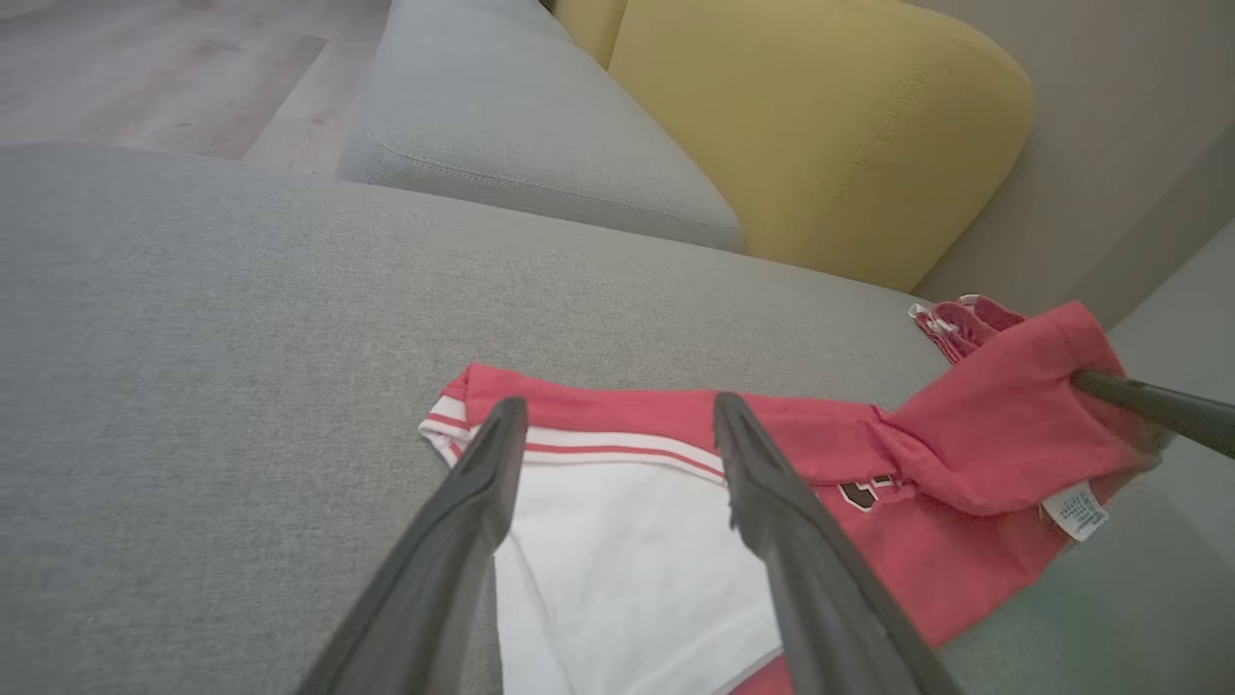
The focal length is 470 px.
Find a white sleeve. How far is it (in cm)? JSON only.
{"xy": [627, 569], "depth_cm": 18.4}
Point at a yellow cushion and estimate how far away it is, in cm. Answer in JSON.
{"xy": [819, 125], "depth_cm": 67.3}
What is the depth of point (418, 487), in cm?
19.2
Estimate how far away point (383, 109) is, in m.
0.574
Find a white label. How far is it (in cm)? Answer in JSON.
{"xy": [1075, 510], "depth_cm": 25.6}
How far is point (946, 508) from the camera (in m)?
0.286
